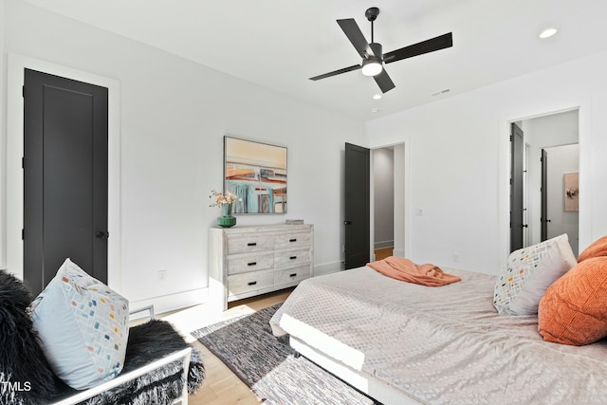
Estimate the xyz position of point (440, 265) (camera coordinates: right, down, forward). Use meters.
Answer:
(2.10, 0.96, 4.37)

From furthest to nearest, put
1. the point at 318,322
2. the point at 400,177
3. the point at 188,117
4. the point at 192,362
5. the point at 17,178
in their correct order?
the point at 400,177, the point at 188,117, the point at 17,178, the point at 318,322, the point at 192,362

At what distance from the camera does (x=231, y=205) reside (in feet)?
11.1

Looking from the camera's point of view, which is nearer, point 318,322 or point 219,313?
point 318,322

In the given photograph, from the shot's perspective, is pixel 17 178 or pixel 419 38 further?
pixel 419 38

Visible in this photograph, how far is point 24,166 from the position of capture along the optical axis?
92.0 inches

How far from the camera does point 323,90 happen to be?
4043 millimetres

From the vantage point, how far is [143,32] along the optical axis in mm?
2758

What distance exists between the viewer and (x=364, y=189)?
5.16 metres

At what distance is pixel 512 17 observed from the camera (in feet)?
8.06

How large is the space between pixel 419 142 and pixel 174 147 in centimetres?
365

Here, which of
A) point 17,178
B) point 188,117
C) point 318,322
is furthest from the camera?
point 188,117

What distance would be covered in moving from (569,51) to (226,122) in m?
3.89

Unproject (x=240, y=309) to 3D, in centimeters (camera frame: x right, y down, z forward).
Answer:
(-70, 119, 318)

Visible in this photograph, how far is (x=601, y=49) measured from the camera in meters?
3.02

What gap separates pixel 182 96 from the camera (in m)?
3.23

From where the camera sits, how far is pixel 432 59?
10.4ft

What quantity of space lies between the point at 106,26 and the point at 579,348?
4015 mm

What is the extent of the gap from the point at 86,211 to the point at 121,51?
62.9 inches

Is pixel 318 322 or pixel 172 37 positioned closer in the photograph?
pixel 318 322

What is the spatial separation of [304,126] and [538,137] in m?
3.92

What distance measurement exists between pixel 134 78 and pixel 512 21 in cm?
359

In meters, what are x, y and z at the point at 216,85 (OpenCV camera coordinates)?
(-1.06, -1.43, 3.51)
